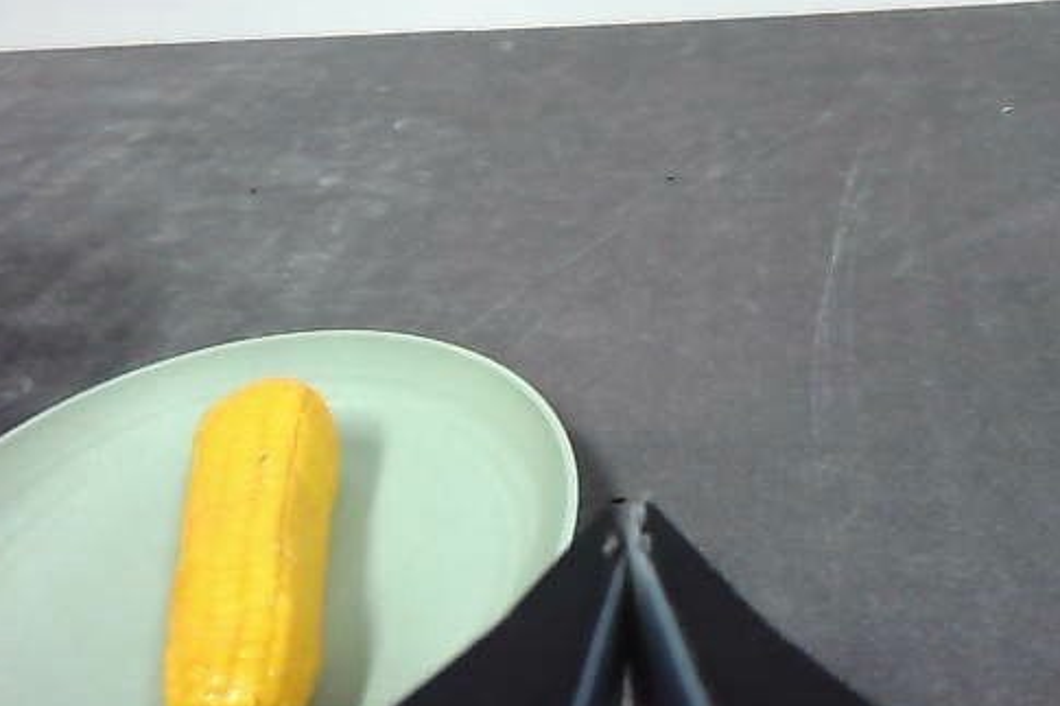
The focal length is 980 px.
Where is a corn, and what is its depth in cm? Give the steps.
Location: (258, 497)
Edge pixels: (181, 544), (327, 557)
Apparent span = √((327 - 181)² + (557 - 544)²) = 147 px
Actual span ≈ 3.7 cm
Depth = focal length · actual span / apparent span = 980 · 3.7 / 147 = 24.7 cm
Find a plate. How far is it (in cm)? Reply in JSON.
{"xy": [46, 538], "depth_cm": 31.2}
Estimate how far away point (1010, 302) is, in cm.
39.5
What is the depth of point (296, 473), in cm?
28.2
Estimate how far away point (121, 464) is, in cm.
33.6
